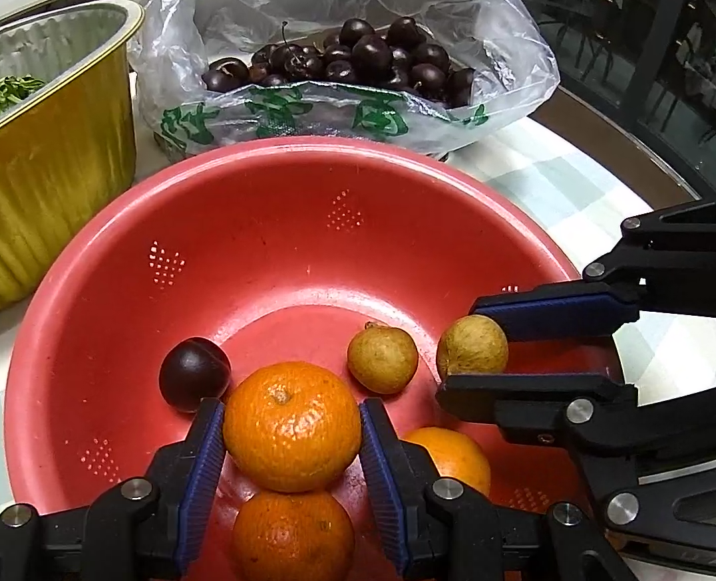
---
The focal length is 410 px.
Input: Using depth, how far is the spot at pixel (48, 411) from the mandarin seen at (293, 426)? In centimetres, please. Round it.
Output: 7 cm
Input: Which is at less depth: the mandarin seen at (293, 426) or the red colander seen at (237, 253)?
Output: The mandarin
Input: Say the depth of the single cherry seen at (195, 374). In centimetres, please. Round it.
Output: 13 cm
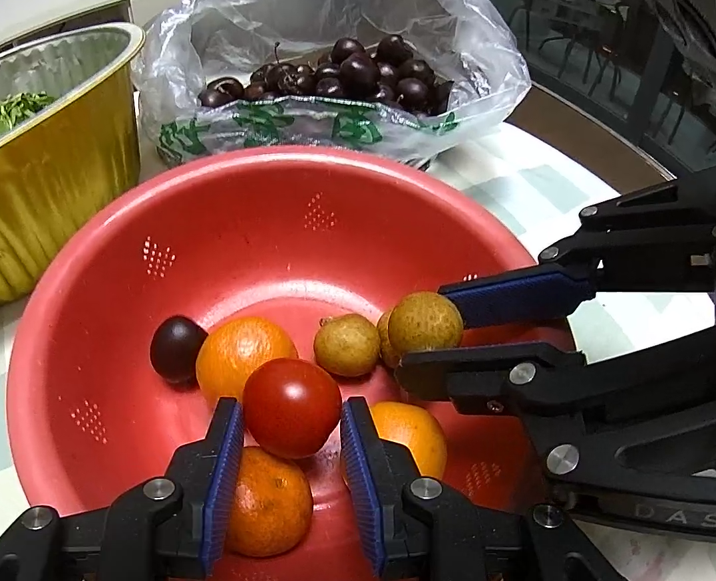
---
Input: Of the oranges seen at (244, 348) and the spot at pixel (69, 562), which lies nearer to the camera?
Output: The spot at pixel (69, 562)
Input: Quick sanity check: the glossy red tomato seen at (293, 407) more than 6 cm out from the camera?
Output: Yes
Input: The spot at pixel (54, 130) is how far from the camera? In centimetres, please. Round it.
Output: 14 cm
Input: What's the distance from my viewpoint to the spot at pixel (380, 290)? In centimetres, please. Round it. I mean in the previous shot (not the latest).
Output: 19 cm
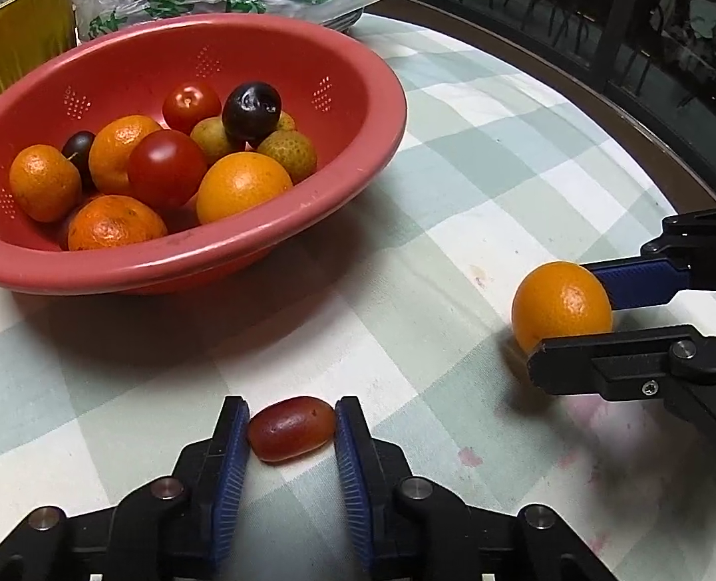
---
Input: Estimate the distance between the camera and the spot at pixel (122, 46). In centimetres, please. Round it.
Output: 17 cm
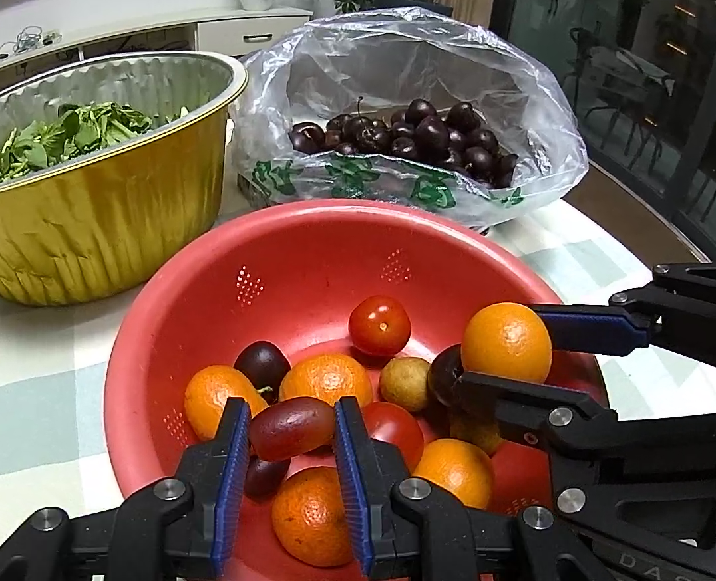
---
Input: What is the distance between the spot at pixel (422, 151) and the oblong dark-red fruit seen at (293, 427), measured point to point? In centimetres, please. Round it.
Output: 27 cm
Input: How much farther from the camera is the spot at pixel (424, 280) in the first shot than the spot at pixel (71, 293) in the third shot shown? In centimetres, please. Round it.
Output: 10 cm
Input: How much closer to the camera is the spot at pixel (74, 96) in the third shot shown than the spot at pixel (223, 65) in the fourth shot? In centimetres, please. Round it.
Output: 8 cm
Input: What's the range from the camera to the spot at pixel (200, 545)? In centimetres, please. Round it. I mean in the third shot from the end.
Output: 6 cm
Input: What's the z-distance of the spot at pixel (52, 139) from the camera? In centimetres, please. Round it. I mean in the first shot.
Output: 12 cm
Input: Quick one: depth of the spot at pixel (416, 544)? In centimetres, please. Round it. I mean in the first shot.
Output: 7 cm
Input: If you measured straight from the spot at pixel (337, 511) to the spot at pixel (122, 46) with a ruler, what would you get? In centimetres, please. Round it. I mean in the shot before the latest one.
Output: 25 cm
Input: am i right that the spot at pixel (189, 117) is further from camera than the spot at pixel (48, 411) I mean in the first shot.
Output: Yes
